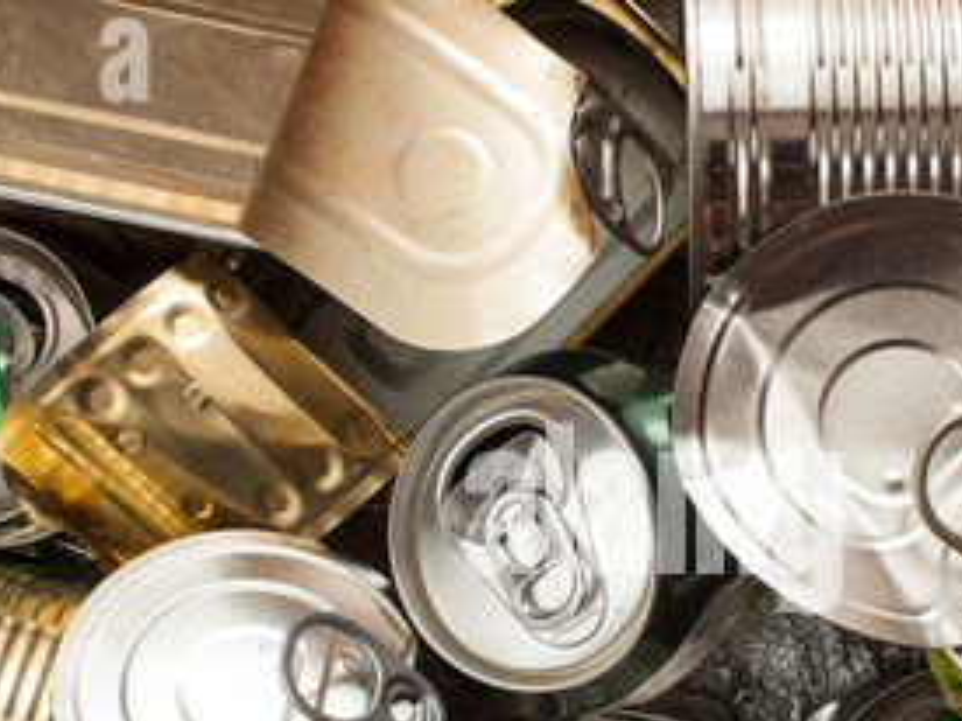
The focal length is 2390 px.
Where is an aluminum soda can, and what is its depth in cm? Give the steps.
Pixel: (557, 540)
Endpoints: (494, 379), (624, 701)
Apparent size = √((624 − 494)² + (701 − 379)²) = 347 px
Actual size ≈ 5.9 cm
Distance from the camera = focal length × actual size / apparent size = 2390 × 5.9 / 347 = 40.6 cm
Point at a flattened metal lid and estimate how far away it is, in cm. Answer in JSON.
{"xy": [879, 393], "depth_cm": 39.5}
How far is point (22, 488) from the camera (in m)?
0.420
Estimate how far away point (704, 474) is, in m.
0.387
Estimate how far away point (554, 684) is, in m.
0.397
